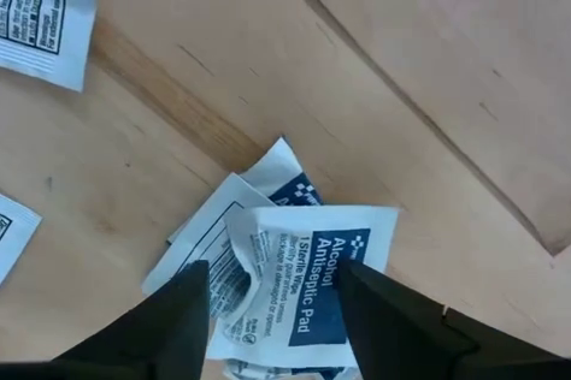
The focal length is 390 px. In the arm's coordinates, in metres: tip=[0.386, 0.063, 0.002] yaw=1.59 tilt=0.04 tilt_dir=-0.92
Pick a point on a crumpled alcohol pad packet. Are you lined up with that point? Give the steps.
Crumpled alcohol pad packet: pixel (272, 260)
Where the gripper would land: (284, 282)
Gap right in the picture ≈ -0.004 m
Gap up in the picture ≈ 0.009 m
Picture right, in the arm's axes = (cos(yaw), sin(yaw)) = (cos(1.59), sin(1.59)) = (-0.019, 1.000)
Picture up, in the arm's axes = (-sin(yaw), cos(yaw)) = (-1.000, -0.019)
Move = gap right * picture right + gap up * picture up = -0.004 * (-0.019, 1.000) + 0.009 * (-1.000, -0.019) = (-0.009, -0.004) m
Goal = tip + move = (0.386, 0.063) + (-0.009, -0.004) = (0.377, 0.059) m
Distance to move = sqrt((-0.009)^2 + (-0.004)^2) = 0.010 m
Lined up (within 0.02 m)? 0.010 < 0.02, so yes
